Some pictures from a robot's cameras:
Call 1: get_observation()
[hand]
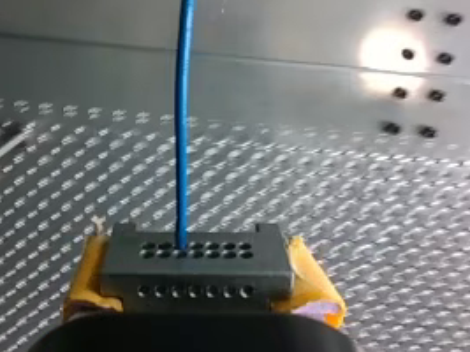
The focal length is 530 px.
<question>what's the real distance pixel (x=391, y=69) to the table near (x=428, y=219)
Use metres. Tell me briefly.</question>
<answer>Best guess: 0.137 metres.</answer>
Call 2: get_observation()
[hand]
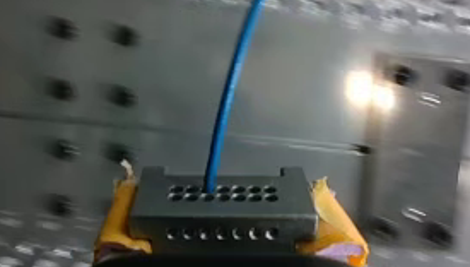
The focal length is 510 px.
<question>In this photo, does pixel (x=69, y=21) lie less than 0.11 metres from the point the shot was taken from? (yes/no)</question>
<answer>No</answer>
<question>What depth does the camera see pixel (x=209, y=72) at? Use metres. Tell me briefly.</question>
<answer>Somewhere near 0.262 metres.</answer>
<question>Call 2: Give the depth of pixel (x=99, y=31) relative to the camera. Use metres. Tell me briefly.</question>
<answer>Roughly 0.254 metres from the viewpoint.</answer>
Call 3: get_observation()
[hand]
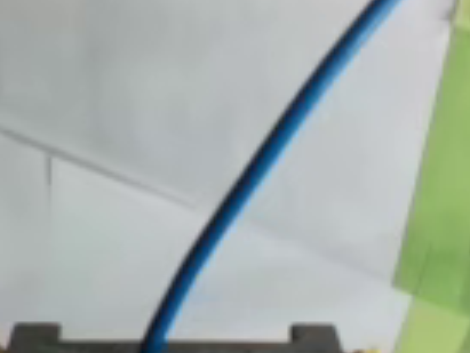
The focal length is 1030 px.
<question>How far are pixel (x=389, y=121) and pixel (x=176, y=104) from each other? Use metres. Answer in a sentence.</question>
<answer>That's roughly 0.097 metres.</answer>
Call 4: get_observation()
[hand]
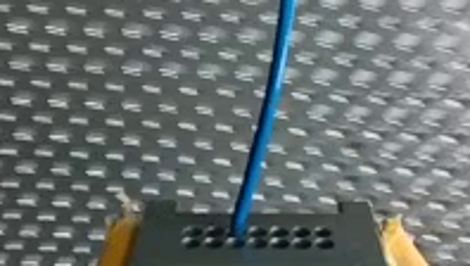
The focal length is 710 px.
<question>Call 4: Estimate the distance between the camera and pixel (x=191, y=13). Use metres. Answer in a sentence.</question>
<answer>It's 0.367 metres away.</answer>
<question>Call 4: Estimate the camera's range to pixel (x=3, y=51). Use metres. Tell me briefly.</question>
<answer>Estimated at 0.381 metres.</answer>
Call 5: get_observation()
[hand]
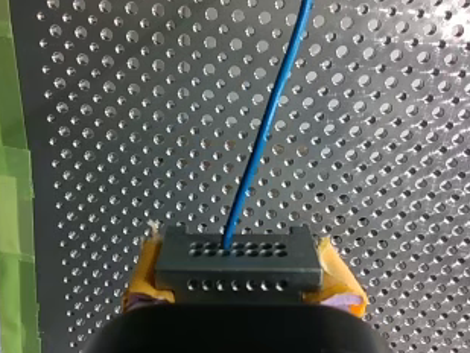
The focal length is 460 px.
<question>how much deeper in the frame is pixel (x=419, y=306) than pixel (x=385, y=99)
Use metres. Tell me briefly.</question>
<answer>Estimated 0.069 metres.</answer>
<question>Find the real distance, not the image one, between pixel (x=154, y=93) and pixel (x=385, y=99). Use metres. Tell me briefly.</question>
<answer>Just about 0.182 metres.</answer>
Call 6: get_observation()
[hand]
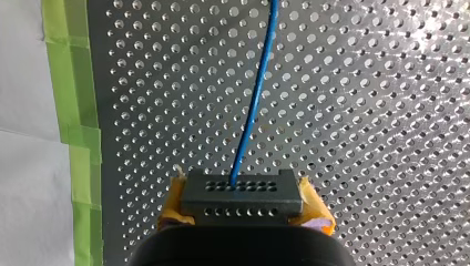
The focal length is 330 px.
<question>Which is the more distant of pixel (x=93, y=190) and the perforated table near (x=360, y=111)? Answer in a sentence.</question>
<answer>It's pixel (x=93, y=190).</answer>
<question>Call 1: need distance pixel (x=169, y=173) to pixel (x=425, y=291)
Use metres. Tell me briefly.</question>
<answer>roughly 0.258 metres</answer>
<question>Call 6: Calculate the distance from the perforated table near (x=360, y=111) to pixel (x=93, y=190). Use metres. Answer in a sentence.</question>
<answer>I'd say 0.338 metres.</answer>
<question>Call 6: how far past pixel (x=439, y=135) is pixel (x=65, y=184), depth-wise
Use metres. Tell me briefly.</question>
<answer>Approximately 0.072 metres.</answer>
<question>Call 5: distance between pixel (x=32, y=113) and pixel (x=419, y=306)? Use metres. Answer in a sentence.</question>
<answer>It comes to 0.385 metres.</answer>
